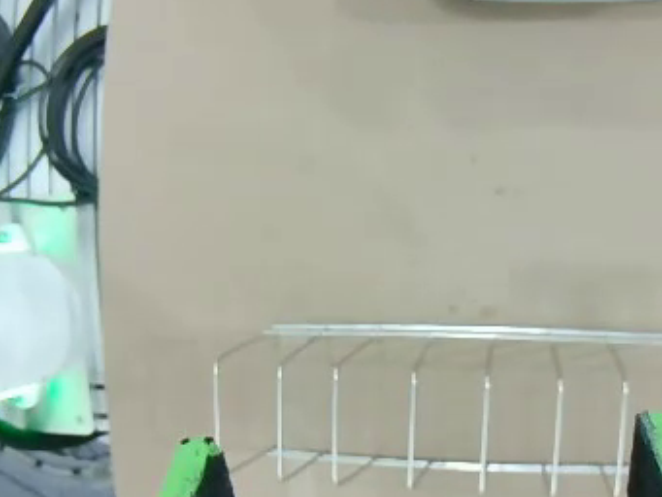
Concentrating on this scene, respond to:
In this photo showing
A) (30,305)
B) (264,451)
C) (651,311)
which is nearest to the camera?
(651,311)

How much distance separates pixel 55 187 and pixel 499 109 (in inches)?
18.37

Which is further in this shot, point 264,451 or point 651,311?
point 264,451

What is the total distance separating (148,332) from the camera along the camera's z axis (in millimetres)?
509

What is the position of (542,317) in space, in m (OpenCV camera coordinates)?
(0.133, 0.043, 0.432)

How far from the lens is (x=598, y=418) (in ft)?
1.385

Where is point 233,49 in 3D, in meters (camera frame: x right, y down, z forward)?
(-0.072, -0.141, 0.489)

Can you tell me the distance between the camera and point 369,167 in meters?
0.462

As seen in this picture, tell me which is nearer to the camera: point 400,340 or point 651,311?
point 651,311

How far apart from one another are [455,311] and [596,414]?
114 millimetres

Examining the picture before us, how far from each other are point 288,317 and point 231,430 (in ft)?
0.305

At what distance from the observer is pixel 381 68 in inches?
18.11

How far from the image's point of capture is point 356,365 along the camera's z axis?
1.526ft

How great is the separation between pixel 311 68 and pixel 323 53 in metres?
0.013

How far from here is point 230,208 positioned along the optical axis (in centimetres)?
49.0

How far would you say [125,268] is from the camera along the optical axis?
20.24 inches

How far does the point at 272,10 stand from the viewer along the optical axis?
0.481 metres

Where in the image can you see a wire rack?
[486,400]
